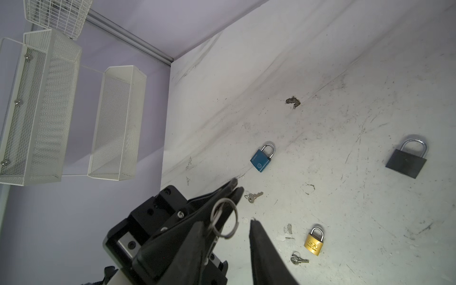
Question: If the arm was aimed at the black padlock located at (406, 160) but stopped at the brass padlock located at (315, 240), on which side of its target did it miss, right or left?
Answer: Left.

Question: Which should a helper touch first if told to work through the objects from left to right in this photo, the brass padlock located at (315, 240) or the black padlock located at (406, 160)?
Answer: The brass padlock.

Question: After exchanging the positions of the black padlock located at (406, 160) and the blue padlock located at (261, 158), would the camera see the blue padlock located at (261, 158) as the nearer of the two?
Answer: Yes.

